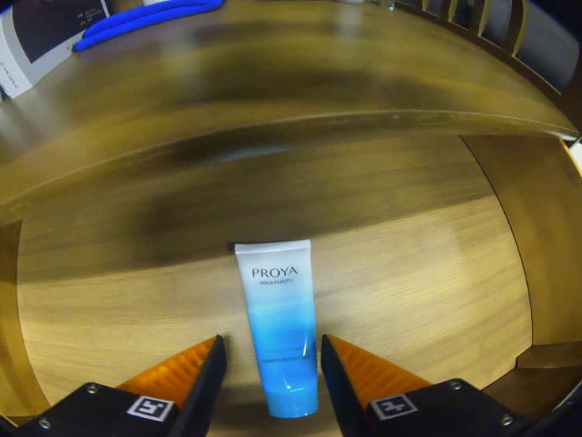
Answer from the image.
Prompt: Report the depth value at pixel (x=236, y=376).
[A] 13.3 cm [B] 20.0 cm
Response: [A] 13.3 cm

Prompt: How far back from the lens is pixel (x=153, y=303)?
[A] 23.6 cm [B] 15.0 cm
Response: [B] 15.0 cm

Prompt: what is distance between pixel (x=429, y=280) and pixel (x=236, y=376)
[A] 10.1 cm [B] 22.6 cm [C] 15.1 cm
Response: [C] 15.1 cm

